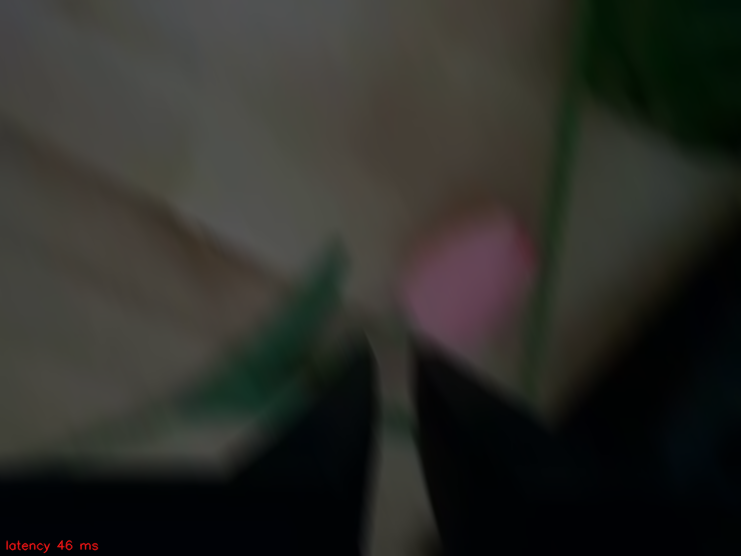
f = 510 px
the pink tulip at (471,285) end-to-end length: 5.0 centimetres
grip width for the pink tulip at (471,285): 3.5 centimetres
